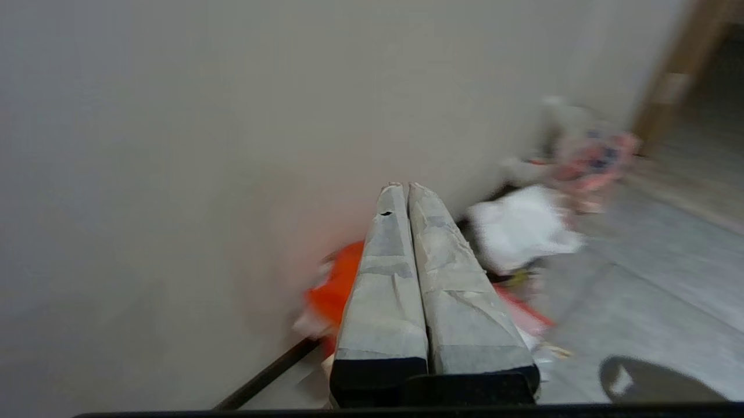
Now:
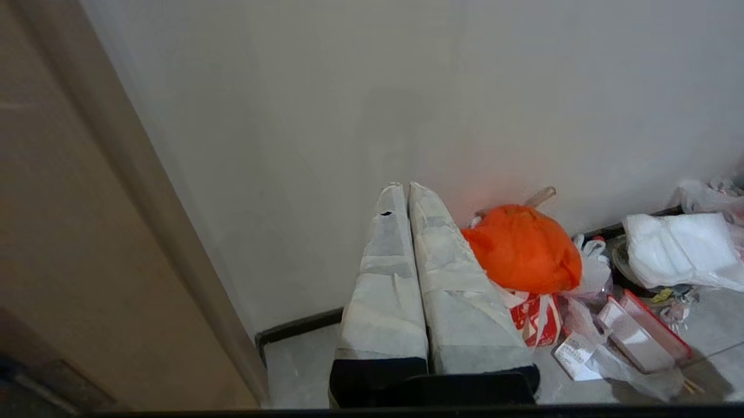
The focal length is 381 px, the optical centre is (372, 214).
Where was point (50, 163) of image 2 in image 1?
out of view
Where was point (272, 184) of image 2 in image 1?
[171, 231]
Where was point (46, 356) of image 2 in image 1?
out of view
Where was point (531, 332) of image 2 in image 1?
hidden
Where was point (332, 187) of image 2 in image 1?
[243, 225]
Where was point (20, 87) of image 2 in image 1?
out of view
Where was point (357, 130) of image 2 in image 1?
[262, 161]
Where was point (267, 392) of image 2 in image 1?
out of view
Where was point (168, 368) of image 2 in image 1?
out of view
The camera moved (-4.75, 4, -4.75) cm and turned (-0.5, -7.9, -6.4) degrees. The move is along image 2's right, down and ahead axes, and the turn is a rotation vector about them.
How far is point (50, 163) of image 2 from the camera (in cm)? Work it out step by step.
Same point in image 1: out of view, so can't triangulate
Depth by eye ~ 33.5 cm
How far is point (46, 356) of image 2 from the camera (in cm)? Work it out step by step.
Same point in image 1: out of view, so can't triangulate
Depth by eye ~ 49.7 cm
